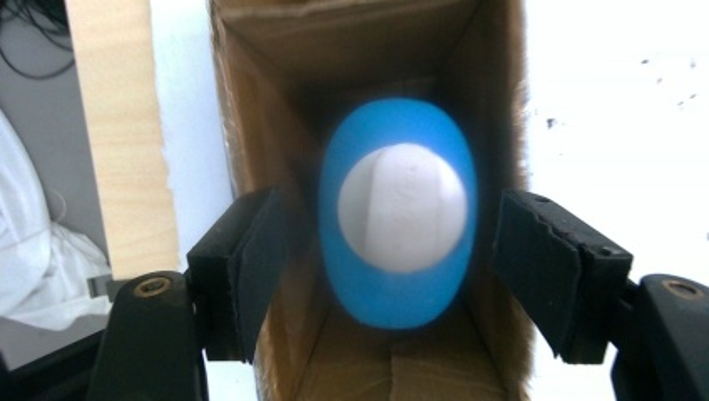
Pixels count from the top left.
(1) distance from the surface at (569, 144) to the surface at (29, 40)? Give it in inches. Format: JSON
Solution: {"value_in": 54.7}
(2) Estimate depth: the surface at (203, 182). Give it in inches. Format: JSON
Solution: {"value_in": 12.0}
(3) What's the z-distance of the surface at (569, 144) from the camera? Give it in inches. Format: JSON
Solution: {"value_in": 10.6}
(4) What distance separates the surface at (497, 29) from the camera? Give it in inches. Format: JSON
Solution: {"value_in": 4.8}
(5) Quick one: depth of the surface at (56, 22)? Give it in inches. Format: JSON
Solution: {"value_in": 39.9}
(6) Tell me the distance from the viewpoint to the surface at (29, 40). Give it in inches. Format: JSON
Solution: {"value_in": 40.5}
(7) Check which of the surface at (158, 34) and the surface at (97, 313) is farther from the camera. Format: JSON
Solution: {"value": "surface at (97, 313)"}
